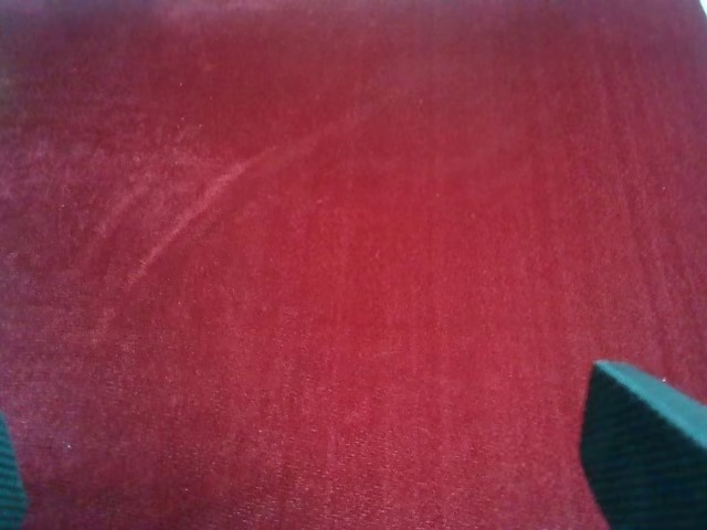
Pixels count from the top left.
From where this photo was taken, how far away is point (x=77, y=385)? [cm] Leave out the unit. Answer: 39.0
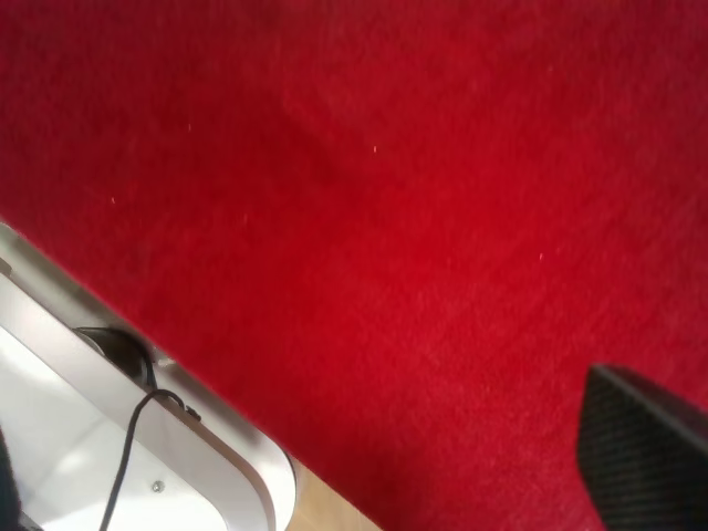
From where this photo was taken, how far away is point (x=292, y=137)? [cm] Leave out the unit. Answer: 39.1
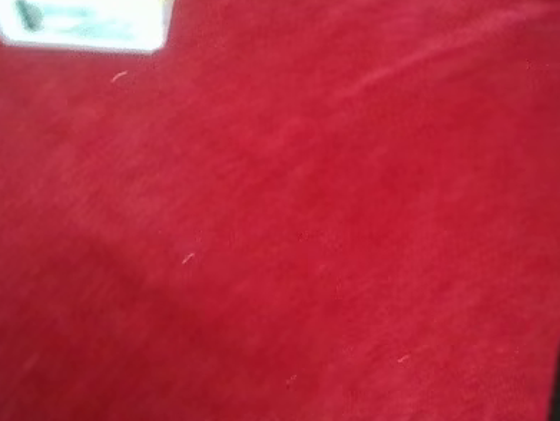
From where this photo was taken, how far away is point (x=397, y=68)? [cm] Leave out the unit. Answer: 47.6
